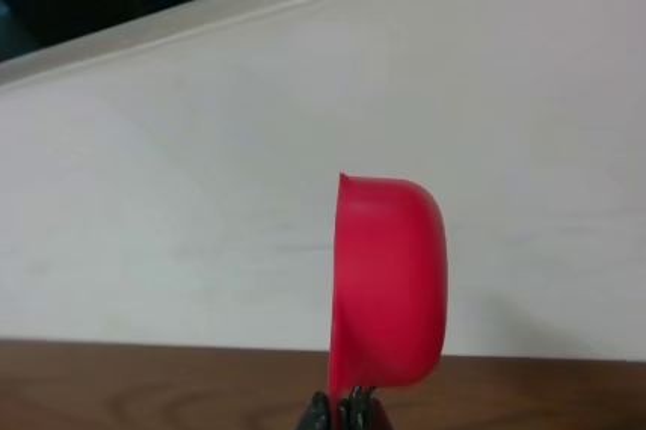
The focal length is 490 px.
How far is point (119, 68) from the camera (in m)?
0.451
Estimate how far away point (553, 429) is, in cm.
41.4
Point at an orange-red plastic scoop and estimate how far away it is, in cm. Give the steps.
Pixel: (388, 243)
Endpoints: (385, 387), (394, 179)
Apparent size = √((394 − 385)² + (387 − 179)²) = 208 px
Actual size ≈ 4.4 cm
Distance = focal length × actual size / apparent size = 490 × 4.4 / 208 = 10.4 cm
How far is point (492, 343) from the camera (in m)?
0.494
